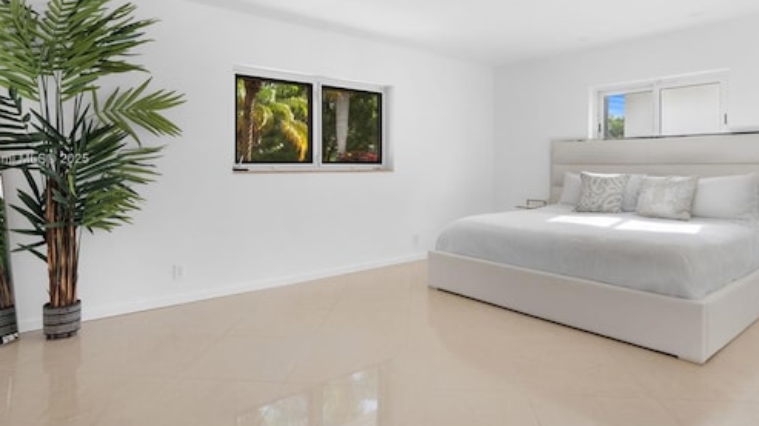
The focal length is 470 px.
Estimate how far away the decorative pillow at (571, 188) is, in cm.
473.4
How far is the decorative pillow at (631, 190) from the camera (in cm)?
429.7
